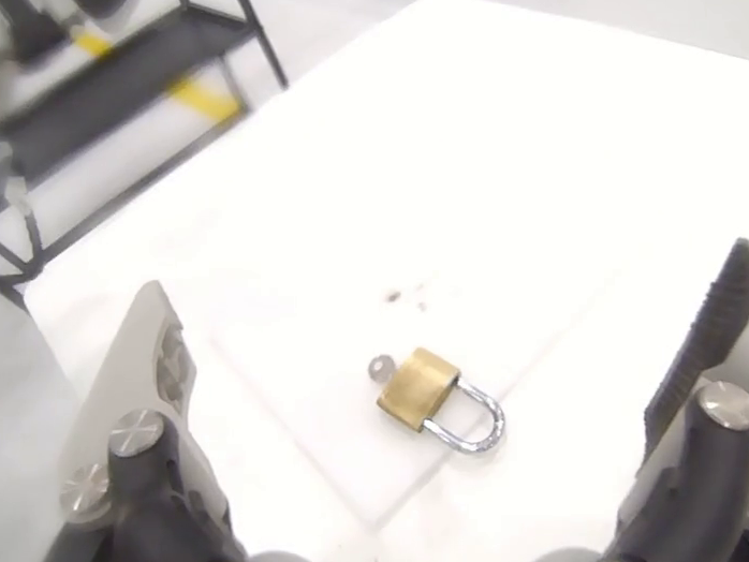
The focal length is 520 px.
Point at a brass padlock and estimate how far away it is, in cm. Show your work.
Pixel: (419, 386)
Edges: (374, 361), (499, 438)
Span in the image = √((499 - 374)² + (438 - 361)²) = 147 px
True span ≈ 9.6 cm
Depth = focal length · true span / span in the image = 520 · 9.6 / 147 = 34.0 cm
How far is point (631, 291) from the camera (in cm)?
34.3
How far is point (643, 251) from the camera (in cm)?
36.1
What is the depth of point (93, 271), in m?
0.454
